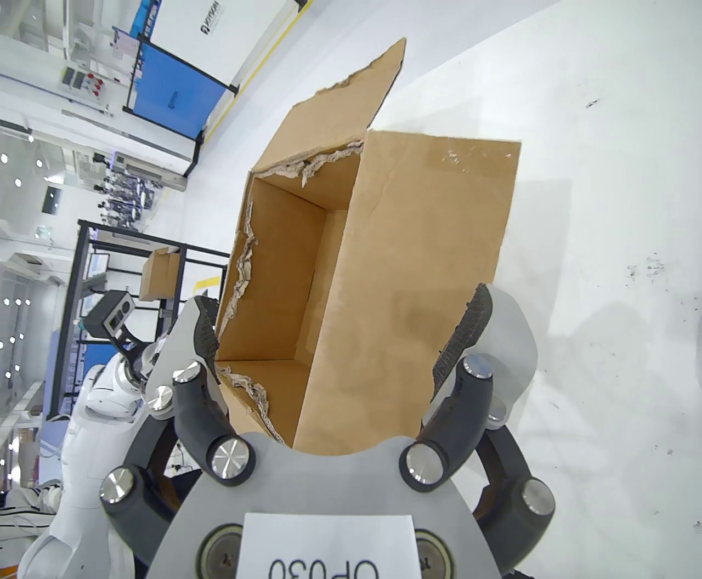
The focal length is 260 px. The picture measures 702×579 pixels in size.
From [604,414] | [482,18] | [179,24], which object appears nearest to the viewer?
[604,414]

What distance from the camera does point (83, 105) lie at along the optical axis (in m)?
3.320

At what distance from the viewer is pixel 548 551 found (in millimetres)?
201

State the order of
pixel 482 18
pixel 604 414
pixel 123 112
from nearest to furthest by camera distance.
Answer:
pixel 604 414 → pixel 482 18 → pixel 123 112

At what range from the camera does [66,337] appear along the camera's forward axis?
1.007 meters

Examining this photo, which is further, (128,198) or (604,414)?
(128,198)

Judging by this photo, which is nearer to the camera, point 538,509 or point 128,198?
point 538,509

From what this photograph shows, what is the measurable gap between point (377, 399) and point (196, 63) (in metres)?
4.214

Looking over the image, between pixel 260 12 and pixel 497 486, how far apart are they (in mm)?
3627

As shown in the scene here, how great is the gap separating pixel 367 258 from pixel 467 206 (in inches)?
3.31

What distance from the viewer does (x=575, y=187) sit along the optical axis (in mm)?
228

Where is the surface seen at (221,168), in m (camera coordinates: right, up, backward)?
(-1.318, 1.407, -3.200)

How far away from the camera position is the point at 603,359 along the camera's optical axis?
0.199 meters

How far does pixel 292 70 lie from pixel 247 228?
2.486 metres

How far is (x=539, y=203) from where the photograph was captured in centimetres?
25.1

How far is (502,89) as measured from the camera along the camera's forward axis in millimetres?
291

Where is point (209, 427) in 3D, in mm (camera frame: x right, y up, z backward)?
(-31, -37, -68)

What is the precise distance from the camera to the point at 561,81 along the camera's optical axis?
9.53 inches

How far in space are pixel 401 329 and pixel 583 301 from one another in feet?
0.575

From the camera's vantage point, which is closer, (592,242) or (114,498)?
(114,498)

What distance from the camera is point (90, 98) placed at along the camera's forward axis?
333.2cm

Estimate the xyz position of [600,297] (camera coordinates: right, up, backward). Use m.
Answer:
(0.235, -0.011, -0.206)

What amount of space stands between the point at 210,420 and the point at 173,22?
400.0 centimetres
